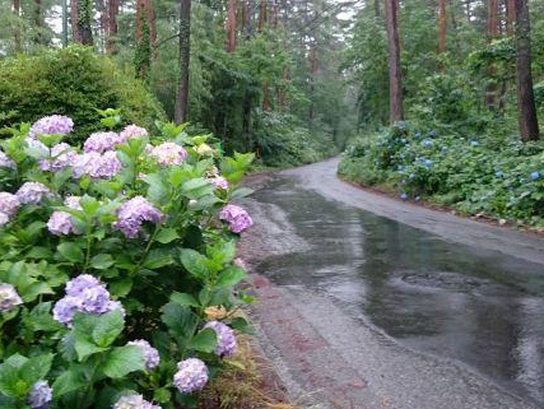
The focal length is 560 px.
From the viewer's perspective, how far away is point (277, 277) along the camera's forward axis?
21.4 feet

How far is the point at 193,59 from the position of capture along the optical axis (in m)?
21.9

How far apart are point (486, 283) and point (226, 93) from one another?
2121 cm

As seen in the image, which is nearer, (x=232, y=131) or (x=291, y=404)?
(x=291, y=404)

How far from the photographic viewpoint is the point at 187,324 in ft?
7.99

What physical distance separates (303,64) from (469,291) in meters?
48.3

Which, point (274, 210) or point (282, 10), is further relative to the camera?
point (282, 10)

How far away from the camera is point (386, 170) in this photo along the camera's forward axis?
17.4 m

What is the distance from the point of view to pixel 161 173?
277 centimetres

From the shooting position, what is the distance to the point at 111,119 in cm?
336

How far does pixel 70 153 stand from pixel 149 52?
599 inches

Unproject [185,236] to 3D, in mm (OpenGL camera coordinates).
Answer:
(-424, -155, -2719)

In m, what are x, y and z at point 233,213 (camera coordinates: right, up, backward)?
(-0.20, -0.05, -2.90)

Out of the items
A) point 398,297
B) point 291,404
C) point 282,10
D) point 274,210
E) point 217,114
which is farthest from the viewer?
point 282,10

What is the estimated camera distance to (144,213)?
7.90 ft

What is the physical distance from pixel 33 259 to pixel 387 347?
2828mm

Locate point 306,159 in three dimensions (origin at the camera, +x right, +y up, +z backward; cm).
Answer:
(221, 290, -3618)

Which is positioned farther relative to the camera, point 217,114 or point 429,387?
point 217,114

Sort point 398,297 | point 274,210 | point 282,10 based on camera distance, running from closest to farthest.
point 398,297 → point 274,210 → point 282,10

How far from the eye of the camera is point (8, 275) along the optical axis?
7.03 ft

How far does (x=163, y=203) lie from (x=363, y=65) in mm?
28171

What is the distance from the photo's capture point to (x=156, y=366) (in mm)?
2238

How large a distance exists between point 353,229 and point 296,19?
4413 centimetres
